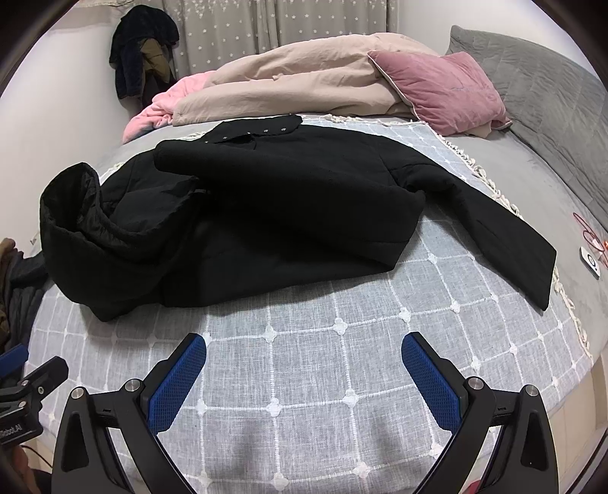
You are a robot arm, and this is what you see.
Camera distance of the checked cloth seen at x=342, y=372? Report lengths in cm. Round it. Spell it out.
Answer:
nineteen centimetres
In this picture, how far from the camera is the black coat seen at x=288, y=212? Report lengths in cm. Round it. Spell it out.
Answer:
twenty-two centimetres
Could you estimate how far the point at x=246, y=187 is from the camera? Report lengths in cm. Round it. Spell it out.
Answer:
twenty centimetres
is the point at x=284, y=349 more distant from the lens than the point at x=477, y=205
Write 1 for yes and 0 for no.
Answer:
0
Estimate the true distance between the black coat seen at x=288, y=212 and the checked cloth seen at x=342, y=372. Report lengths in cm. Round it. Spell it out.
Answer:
sixteen centimetres
